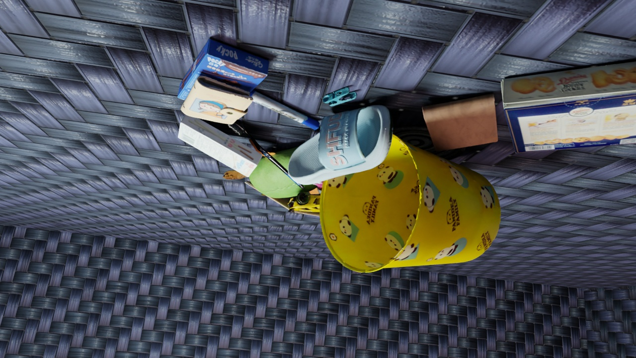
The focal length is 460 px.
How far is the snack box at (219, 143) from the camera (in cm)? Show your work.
Endpoints: (179, 122), (256, 166)
Physical span ~ 16.5 cm
Span in the image = sqrt((256 - 179)**2 + (166 - 122)**2) = 89 px
Depth = focal length * physical span / span in the image = 460 * 16.5 / 89 = 85.3 cm
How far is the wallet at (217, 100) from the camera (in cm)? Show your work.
Endpoints: (188, 92), (246, 113)
Physical span ~ 9.0 cm
Span in the image = sqrt((246 - 188)**2 + (113 - 92)**2) = 62 px
Depth = focal length * physical span / span in the image = 460 * 9.0 / 62 = 66.8 cm
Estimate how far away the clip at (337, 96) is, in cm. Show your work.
Endpoints: (322, 102), (356, 92)
Physical span ~ 5.2 cm
Span in the image = sqrt((356 - 322)**2 + (102 - 92)**2) = 35 px
Depth = focal length * physical span / span in the image = 460 * 5.2 / 35 = 68.3 cm
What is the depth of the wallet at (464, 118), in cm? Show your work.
Endpoints: (427, 129), (496, 116)
Physical span ~ 10.7 cm
Span in the image = sqrt((496 - 427)**2 + (129 - 116)**2) = 70 px
Depth = focal length * physical span / span in the image = 460 * 10.7 / 70 = 70.3 cm
